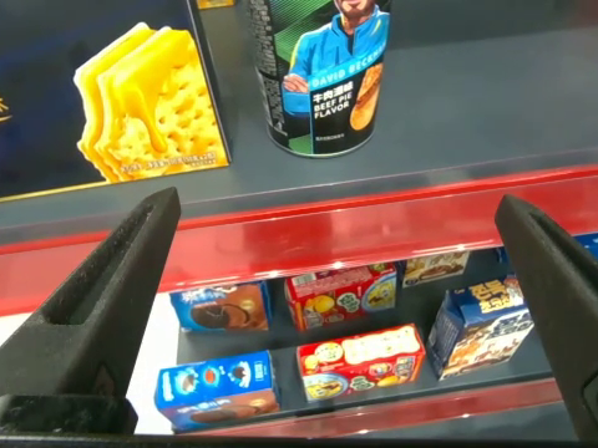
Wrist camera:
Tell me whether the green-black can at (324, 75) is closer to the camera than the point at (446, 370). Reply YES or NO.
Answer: YES
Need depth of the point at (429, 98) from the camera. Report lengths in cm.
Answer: 25.8cm
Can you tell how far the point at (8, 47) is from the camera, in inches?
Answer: 6.5in
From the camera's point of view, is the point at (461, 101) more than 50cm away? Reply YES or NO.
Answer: NO
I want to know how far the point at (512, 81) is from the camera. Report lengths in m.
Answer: 0.267m
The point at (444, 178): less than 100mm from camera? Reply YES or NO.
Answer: NO
